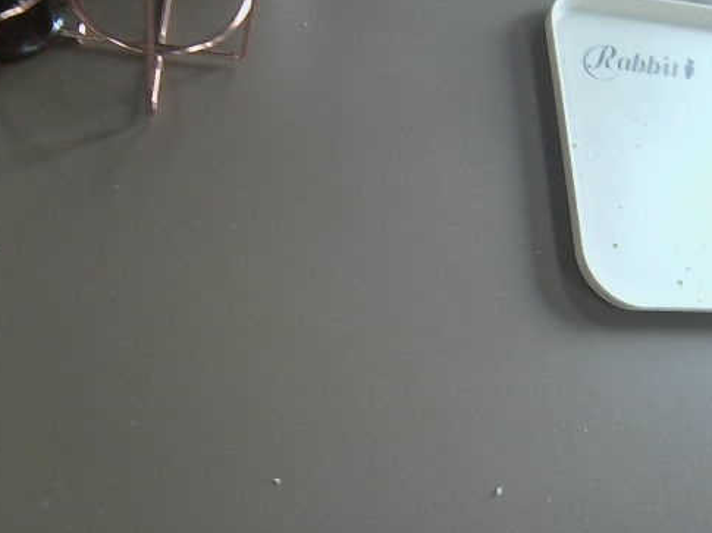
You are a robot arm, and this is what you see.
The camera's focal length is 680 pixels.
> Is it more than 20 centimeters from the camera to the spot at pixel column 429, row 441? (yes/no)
Yes.
